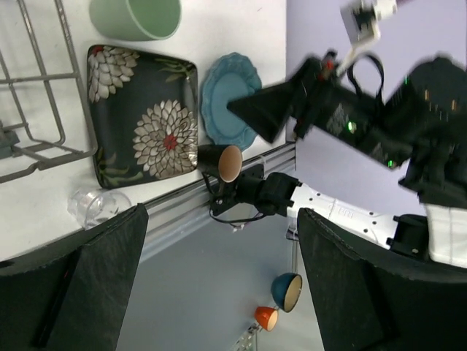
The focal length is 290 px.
Left or right in the image: which way should the black square flowered plate near (143,93) be moved to line up with the gripper? right
Determine whether the gripper fingers lie to the left or right of the pale green cup near (124,20) in image coordinates. right
In the displayed image, does the black square flowered plate near (143,93) lie down or up relative to the pale green cup near (124,20)? down
